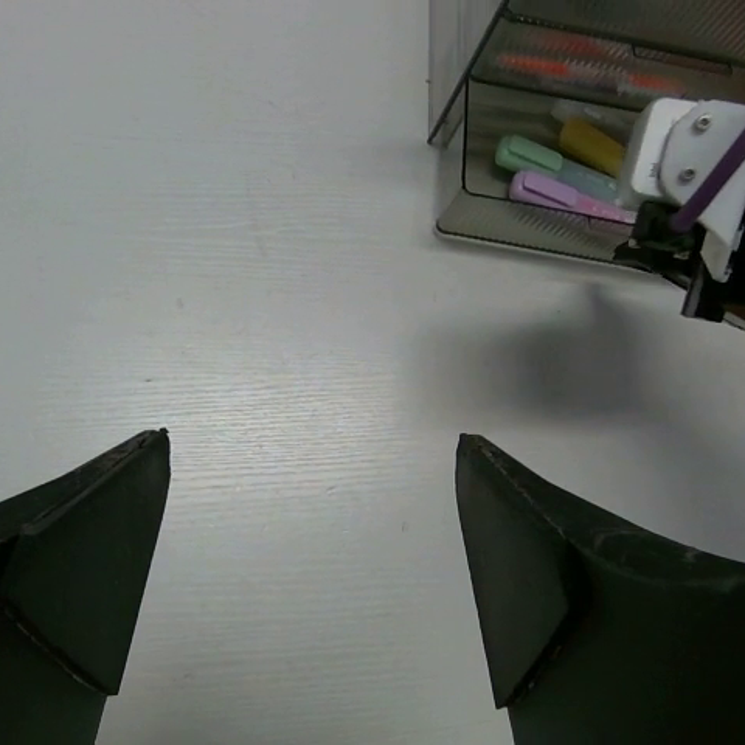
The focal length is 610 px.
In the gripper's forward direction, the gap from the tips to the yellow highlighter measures 334mm.
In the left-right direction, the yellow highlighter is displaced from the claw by 187mm right.
